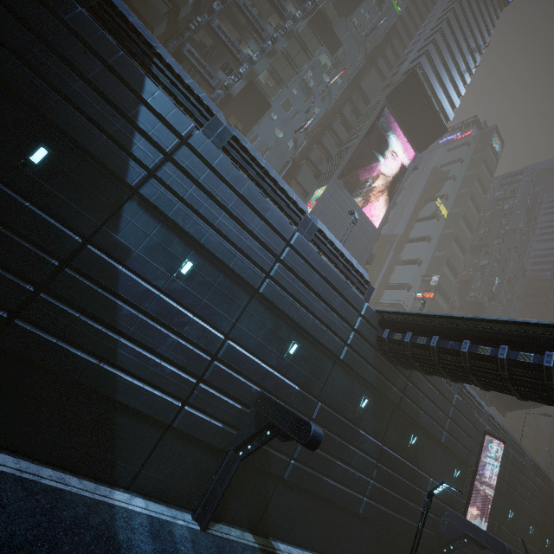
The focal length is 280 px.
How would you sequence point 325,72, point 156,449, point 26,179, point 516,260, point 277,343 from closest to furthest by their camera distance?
point 26,179 < point 156,449 < point 277,343 < point 325,72 < point 516,260

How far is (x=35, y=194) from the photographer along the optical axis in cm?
837

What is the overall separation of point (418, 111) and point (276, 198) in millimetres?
34404

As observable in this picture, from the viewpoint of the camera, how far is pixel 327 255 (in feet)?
49.2

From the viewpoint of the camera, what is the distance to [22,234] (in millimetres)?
8062

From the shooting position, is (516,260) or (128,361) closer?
(128,361)

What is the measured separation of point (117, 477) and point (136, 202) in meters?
9.36

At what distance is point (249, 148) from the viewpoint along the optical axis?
12852 mm

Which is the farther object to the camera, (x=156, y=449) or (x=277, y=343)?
(x=277, y=343)

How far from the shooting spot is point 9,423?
790cm

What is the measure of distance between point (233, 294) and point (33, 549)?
27.3 ft

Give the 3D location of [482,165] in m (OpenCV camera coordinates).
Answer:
(46.83, -25.34, 63.09)

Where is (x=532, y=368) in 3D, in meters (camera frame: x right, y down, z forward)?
(9.44, 3.37, 10.22)

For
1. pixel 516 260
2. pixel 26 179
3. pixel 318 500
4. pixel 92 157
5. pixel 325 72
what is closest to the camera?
pixel 26 179

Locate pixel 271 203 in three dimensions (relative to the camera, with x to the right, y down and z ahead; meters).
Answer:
(-0.27, -3.46, 13.11)

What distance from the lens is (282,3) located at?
87.8 feet

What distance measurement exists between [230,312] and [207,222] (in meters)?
3.76

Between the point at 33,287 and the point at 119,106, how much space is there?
256 inches

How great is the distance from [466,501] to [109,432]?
26.8m

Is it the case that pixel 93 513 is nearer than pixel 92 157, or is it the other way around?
pixel 93 513

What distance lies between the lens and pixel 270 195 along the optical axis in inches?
517

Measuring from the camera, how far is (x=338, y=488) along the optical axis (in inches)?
556

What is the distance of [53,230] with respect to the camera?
840 cm
